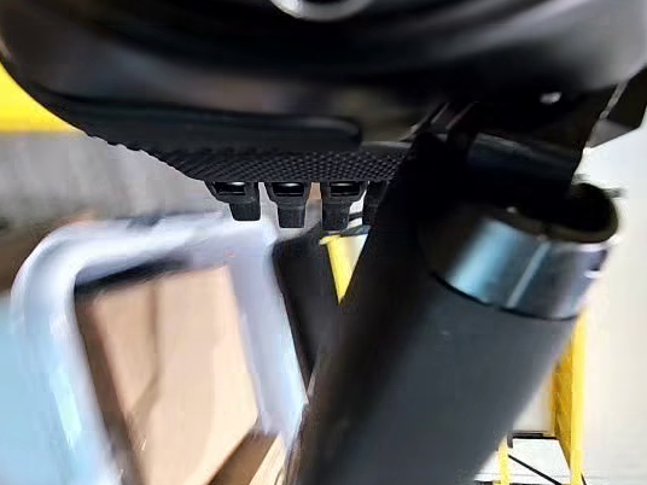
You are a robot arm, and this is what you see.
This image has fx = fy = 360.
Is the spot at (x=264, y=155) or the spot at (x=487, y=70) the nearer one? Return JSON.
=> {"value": "spot at (x=487, y=70)"}
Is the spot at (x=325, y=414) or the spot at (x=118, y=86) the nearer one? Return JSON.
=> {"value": "spot at (x=118, y=86)"}
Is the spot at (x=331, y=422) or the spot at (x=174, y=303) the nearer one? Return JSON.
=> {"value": "spot at (x=331, y=422)"}
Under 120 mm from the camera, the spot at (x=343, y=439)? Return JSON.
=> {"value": true}
